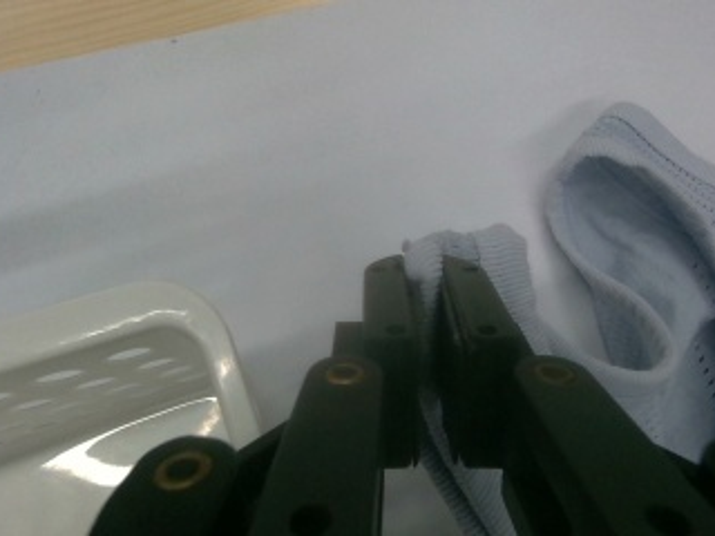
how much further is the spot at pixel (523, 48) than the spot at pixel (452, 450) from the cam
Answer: 13.6 centimeters
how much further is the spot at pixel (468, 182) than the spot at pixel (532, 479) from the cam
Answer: 13.6 centimeters
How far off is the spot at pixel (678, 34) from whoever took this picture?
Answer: 22.9 centimeters
